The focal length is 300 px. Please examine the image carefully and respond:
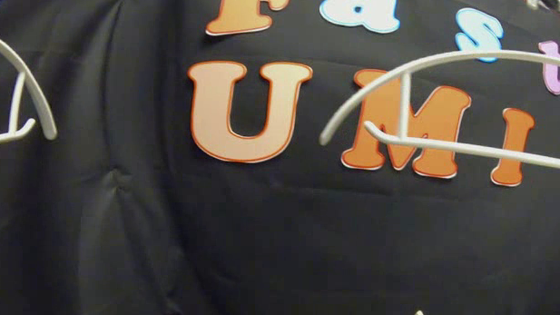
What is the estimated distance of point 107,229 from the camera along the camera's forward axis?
714 millimetres

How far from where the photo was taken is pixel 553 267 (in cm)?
79.4

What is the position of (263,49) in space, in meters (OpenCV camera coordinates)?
(-0.059, -0.343, 0.762)

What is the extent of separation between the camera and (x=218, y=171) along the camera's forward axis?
0.808 m

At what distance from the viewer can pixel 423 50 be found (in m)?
0.753

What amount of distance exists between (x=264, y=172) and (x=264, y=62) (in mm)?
345

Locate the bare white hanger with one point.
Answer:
(515, 119)

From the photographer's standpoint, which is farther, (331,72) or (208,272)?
(208,272)

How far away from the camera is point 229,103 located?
0.781 meters

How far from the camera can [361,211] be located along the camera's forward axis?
0.797 m

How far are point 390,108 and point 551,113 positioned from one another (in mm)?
708

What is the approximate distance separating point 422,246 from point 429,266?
99 mm

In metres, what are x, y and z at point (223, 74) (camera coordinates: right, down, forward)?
(-0.162, -0.262, 0.770)

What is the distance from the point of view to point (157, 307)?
2.706ft

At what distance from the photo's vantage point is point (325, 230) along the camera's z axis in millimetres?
807

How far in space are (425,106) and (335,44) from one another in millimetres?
326

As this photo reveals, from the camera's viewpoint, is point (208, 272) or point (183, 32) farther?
point (208, 272)
